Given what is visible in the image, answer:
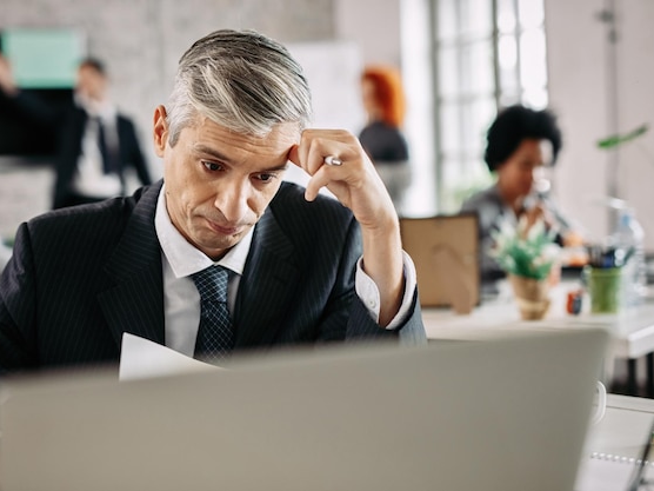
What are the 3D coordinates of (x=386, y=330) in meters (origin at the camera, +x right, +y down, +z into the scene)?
(0.08, 0.12, 1.23)

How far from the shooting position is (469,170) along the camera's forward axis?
635cm

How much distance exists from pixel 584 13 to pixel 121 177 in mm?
3091

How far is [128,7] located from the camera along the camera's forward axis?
670cm

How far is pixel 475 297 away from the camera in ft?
8.60

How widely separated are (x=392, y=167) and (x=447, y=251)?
3.02 m

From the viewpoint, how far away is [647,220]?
4520 mm

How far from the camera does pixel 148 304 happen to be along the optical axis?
1315mm

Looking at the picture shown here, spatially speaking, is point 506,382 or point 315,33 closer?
point 506,382

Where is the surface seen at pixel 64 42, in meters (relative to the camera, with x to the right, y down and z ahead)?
(-1.93, -1.48, 6.41)

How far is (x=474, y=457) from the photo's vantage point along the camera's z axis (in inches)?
25.4

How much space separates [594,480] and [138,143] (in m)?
5.17

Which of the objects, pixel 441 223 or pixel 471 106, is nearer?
pixel 441 223

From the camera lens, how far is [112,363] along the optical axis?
131cm

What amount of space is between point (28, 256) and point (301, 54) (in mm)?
5714

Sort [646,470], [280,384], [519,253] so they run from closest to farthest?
[280,384] < [646,470] < [519,253]

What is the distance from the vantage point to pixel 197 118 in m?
1.22

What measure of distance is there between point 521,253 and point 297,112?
1.35 metres

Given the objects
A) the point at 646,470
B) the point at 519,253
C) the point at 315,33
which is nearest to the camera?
the point at 646,470

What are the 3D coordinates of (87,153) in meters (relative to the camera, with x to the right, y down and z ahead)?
(-1.61, -0.62, 5.87)

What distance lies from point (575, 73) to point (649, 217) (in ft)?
3.20

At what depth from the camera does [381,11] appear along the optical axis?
6786 millimetres

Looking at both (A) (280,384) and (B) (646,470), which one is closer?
(A) (280,384)
